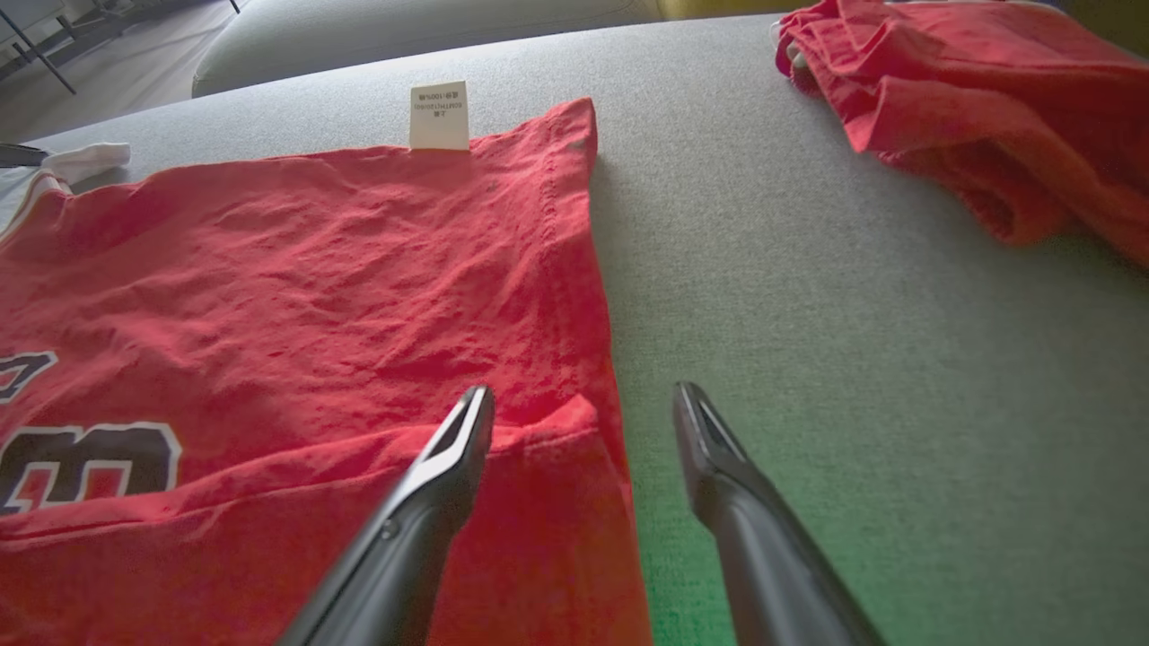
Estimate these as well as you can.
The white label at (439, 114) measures 3 cm across.
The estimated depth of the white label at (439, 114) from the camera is 20 cm.
